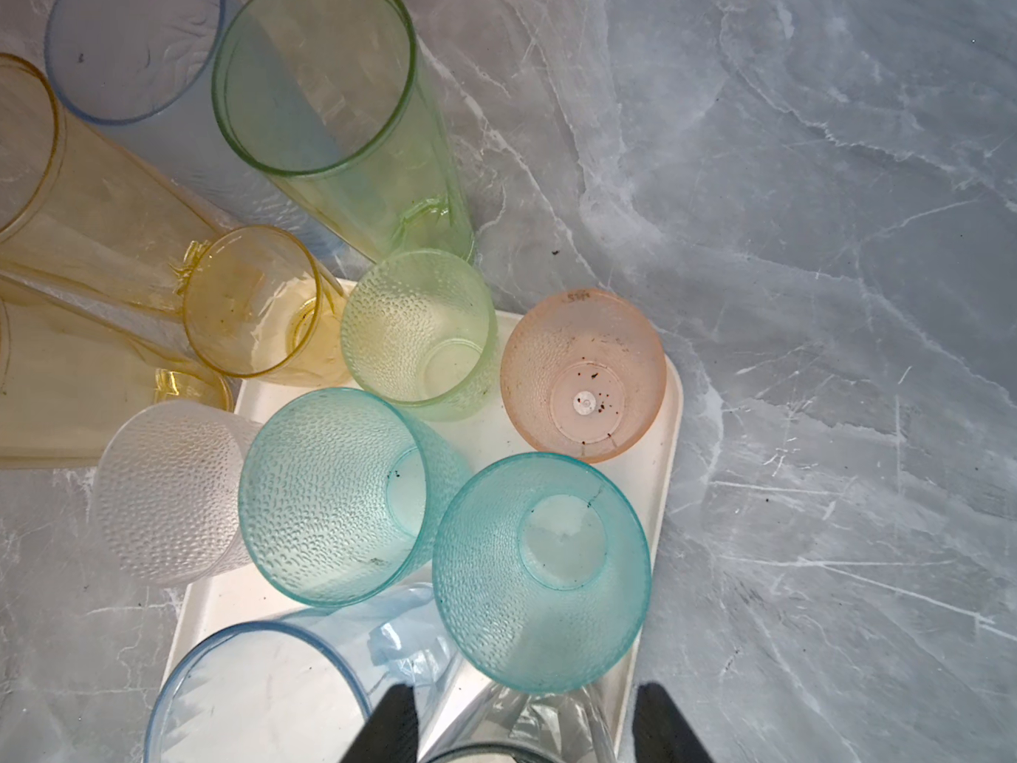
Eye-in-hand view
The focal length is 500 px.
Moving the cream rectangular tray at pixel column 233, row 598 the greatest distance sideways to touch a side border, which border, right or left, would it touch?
right

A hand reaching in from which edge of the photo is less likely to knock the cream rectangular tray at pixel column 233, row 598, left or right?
right

